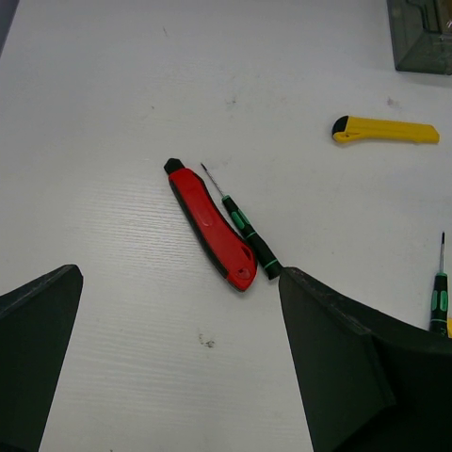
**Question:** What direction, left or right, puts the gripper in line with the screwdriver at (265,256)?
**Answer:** right

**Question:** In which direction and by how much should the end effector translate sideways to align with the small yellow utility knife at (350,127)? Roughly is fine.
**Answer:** right 0.18 metres

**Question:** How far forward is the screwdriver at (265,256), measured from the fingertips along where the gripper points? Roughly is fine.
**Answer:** 0.12 metres

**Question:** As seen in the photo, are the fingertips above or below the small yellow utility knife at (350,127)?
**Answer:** below

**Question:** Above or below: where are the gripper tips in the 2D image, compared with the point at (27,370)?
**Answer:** above

